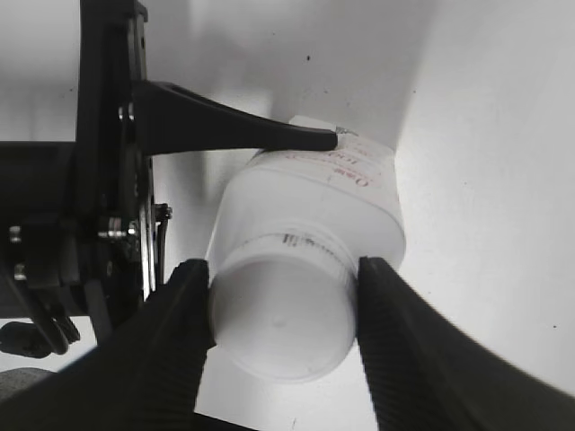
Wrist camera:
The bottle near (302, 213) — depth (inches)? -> Roughly 4.6 in
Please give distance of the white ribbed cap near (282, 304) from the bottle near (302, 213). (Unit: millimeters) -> Roughly 26 mm
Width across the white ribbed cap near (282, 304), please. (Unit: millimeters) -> Roughly 34 mm
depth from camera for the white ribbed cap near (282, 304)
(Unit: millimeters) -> Roughly 102 mm
